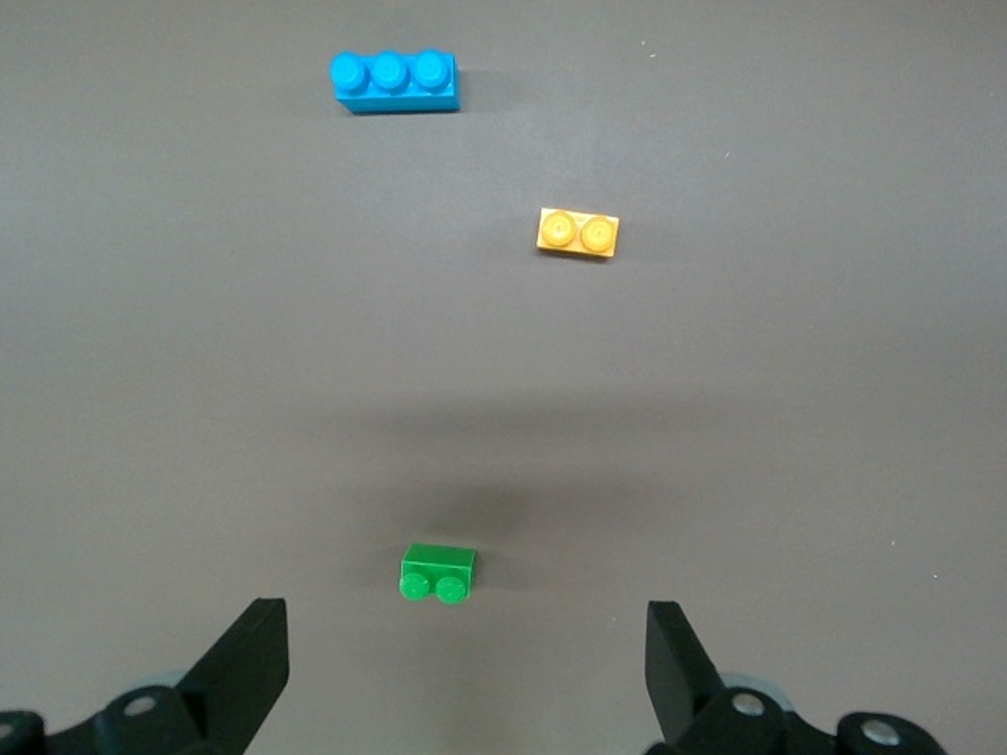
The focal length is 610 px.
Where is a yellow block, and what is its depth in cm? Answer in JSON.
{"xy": [564, 232], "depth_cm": 47.4}
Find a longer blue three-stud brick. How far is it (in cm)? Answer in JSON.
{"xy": [386, 82], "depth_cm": 46.2}
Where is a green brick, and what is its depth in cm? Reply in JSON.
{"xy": [442, 570], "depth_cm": 54.7}
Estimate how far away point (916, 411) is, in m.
0.54
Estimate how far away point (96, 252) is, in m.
0.54
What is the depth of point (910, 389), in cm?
53.5
